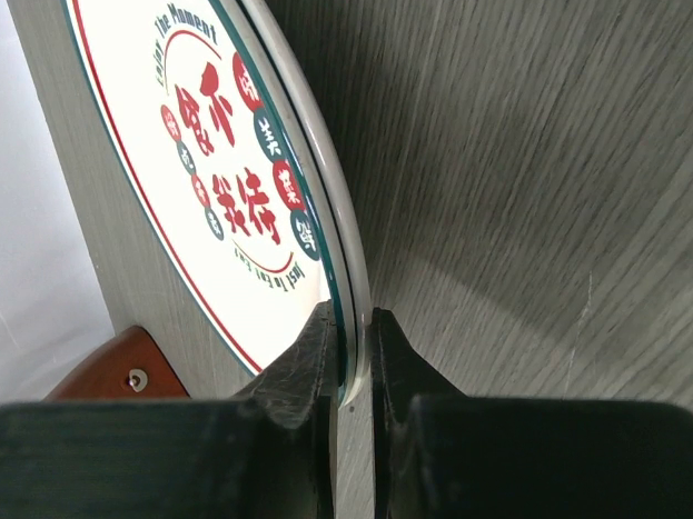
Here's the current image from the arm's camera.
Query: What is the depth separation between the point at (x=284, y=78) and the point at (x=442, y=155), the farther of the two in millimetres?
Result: ~41 mm
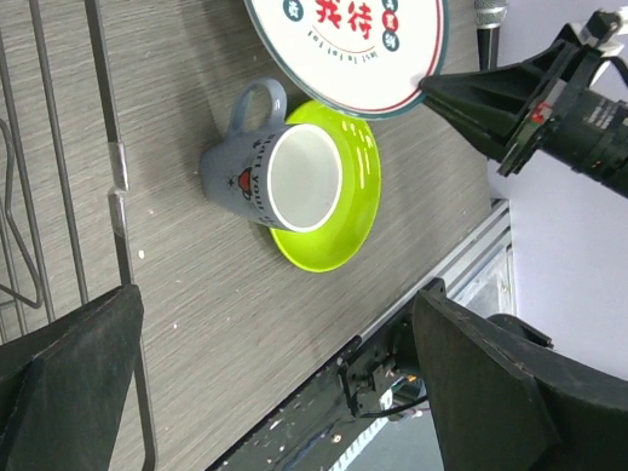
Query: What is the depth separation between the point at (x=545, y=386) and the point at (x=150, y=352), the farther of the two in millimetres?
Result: ~286 mm
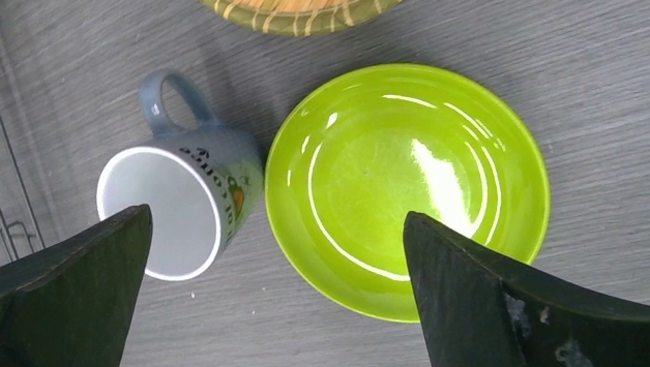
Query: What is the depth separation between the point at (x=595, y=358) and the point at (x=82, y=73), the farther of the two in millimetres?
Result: ~228 mm
